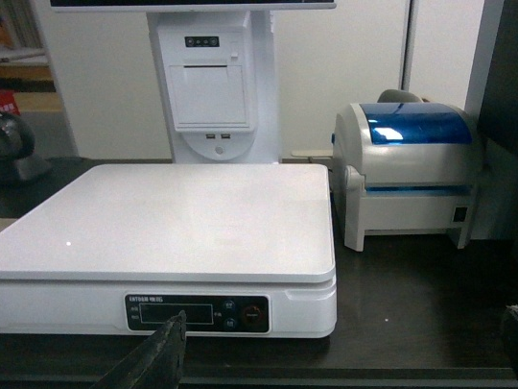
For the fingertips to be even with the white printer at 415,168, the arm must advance 382 mm.
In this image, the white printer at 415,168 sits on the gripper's right.
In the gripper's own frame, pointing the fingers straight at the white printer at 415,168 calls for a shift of 122 mm right and 94 mm down.
